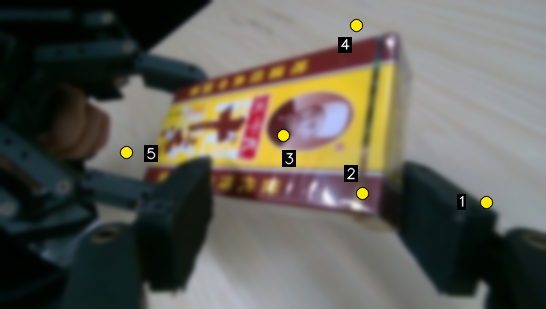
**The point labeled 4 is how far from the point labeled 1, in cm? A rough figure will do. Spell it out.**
twenty centimetres

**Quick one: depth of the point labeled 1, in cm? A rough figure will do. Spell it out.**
sixteen centimetres

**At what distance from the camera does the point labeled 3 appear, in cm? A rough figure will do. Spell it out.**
eleven centimetres

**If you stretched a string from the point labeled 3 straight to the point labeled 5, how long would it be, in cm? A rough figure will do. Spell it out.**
twenty-six centimetres

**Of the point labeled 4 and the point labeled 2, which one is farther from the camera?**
the point labeled 4

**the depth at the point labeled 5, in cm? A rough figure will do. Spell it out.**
thirty-one centimetres

